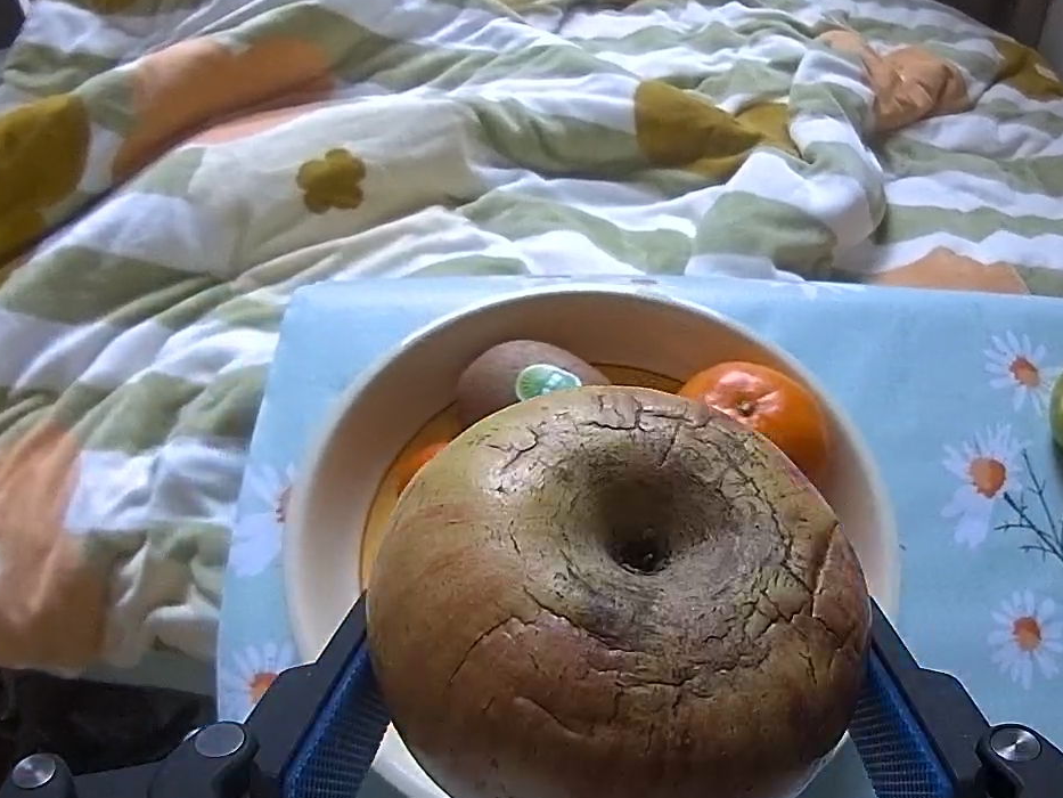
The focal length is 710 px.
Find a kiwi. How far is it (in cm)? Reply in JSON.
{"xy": [514, 372], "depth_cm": 23.6}
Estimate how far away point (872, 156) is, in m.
0.695
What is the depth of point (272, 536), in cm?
23.8
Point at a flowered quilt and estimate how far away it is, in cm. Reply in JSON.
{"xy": [71, 458], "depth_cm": 43.6}
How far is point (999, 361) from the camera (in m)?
0.319
